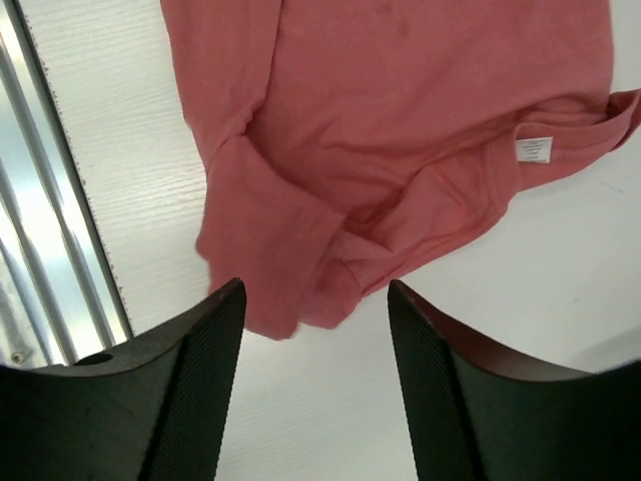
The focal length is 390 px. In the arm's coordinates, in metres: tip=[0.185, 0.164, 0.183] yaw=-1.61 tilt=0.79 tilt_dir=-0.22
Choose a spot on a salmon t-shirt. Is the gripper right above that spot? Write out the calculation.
Salmon t-shirt: pixel (371, 132)
Where the gripper would land: (284, 245)
Offset right in the image ≈ 0.070 m
Offset up in the image ≈ 0.086 m
Image right, in the arm's axes = (cos(yaw), sin(yaw)) = (cos(-1.61), sin(-1.61)) = (-0.039, -0.999)
Image up, in the arm's axes = (-sin(yaw), cos(yaw)) = (0.999, -0.039)
Move = offset right × image right + offset up × image up = 0.070 × (-0.039, -0.999) + 0.086 × (0.999, -0.039) = (0.083, -0.073) m
New position = tip + move = (0.185, 0.164) + (0.083, -0.073) = (0.268, 0.091) m
Length of the move = √(0.083² + (-0.073)²) = 0.111 m
Lined up (within 0.02 m)? 0.111 ≥ 0.02, so no
